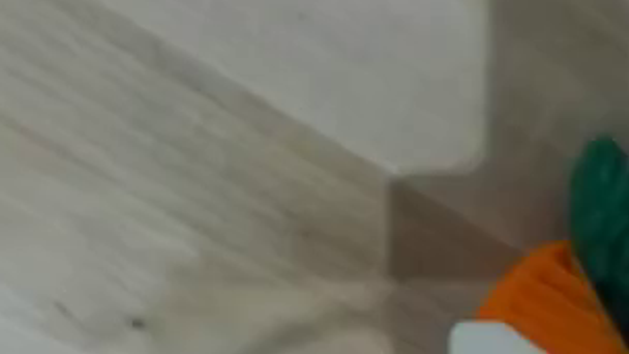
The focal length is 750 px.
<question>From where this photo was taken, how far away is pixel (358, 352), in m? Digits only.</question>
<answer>0.21</answer>
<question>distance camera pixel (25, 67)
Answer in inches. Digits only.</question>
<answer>7</answer>
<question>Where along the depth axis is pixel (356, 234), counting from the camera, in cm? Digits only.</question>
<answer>20</answer>
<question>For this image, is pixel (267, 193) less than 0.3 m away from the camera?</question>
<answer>Yes.</answer>
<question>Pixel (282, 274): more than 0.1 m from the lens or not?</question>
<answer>Yes.</answer>
